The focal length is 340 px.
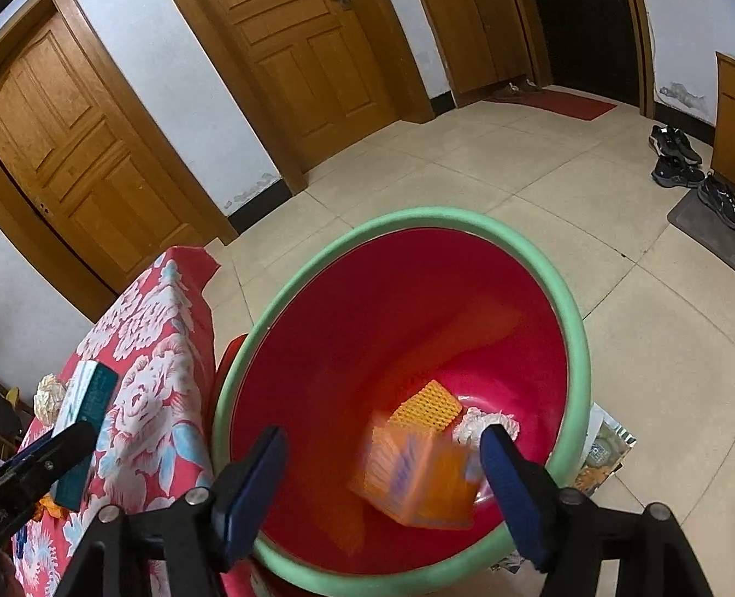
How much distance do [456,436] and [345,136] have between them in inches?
77.00

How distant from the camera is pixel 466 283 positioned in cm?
25.4

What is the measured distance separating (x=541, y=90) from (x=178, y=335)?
8.221 ft

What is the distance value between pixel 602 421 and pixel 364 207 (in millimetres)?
1214

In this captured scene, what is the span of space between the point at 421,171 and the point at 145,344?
1363mm

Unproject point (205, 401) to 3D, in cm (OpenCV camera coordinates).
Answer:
(-12.0, 7.2, 21.9)

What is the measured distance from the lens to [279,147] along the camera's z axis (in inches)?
61.61

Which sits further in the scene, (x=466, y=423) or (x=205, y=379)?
(x=466, y=423)

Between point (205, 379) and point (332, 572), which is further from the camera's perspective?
point (205, 379)

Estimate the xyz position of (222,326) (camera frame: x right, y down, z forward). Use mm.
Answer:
(-568, 98, 1223)

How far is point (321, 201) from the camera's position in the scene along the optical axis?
1.558m

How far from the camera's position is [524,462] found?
80 mm

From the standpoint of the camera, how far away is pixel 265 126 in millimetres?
1469

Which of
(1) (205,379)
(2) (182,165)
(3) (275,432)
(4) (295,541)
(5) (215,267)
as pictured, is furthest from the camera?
(2) (182,165)

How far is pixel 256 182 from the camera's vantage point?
5.265ft

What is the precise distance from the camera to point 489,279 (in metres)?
0.227

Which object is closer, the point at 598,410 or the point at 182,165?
the point at 598,410

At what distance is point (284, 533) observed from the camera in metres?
0.169

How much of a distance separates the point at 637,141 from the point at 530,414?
1598mm

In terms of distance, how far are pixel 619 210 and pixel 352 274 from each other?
1050 mm

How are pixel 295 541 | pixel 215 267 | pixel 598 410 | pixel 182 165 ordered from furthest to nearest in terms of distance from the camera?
pixel 182 165, pixel 215 267, pixel 598 410, pixel 295 541

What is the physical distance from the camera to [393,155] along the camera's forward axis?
1.623 m

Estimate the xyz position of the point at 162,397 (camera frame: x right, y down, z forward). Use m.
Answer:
(-0.145, 0.064, 0.196)
